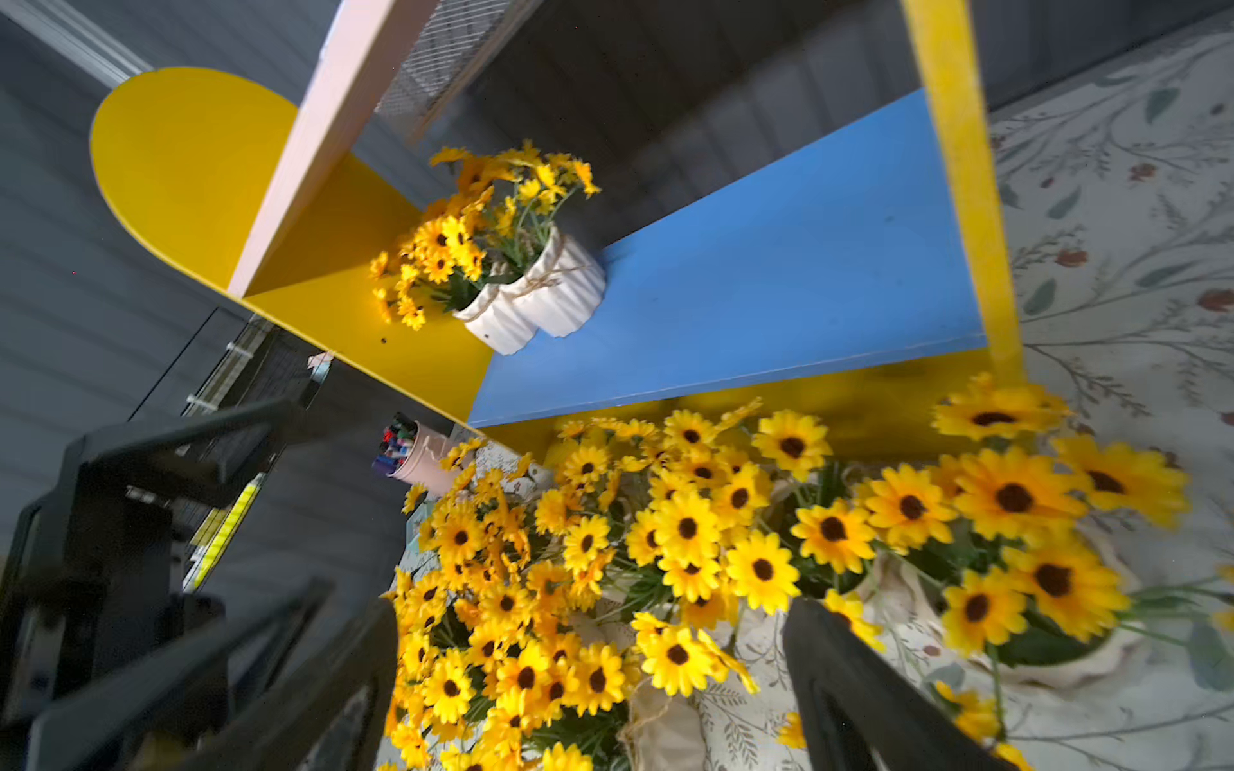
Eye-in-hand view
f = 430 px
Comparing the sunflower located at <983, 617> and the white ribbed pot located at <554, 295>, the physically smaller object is the sunflower.
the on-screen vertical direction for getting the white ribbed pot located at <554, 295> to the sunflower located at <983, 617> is down
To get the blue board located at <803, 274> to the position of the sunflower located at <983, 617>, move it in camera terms 1.4 centimetres to the right, 15.7 centimetres down and 12.4 centimetres back.
